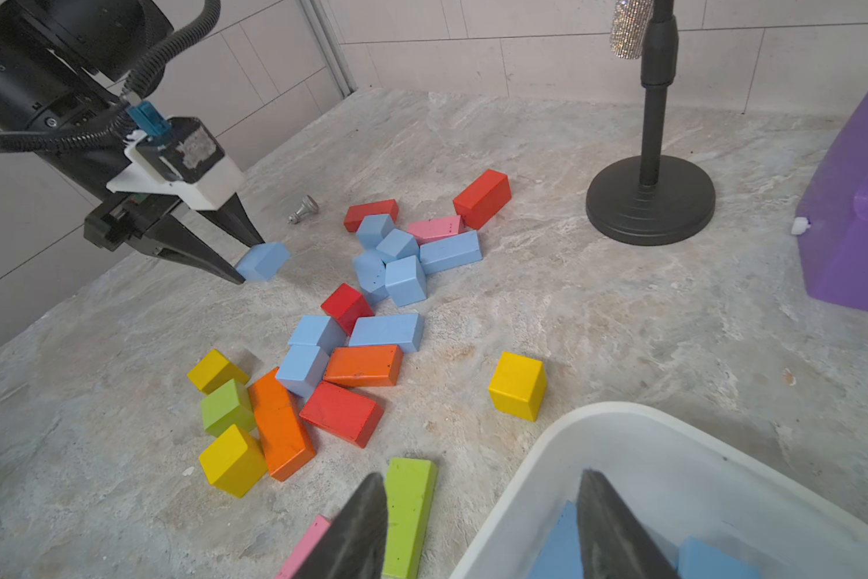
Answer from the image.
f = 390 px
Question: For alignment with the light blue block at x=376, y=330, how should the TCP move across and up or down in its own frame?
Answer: Move the gripper 3.8 in left and 4.6 in down.

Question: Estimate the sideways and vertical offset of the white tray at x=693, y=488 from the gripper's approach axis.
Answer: In the gripper frame, pointing the fingers straight at the white tray at x=693, y=488 calls for a shift of 4.4 in right and 4.0 in down.

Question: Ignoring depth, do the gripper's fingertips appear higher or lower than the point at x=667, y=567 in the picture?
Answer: The gripper's fingertips are higher in the picture.

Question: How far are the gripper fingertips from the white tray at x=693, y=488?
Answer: Distance is 6.6 in.

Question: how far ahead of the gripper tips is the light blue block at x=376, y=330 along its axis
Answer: 8.8 in or so.

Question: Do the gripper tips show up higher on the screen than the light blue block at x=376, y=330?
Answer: No.

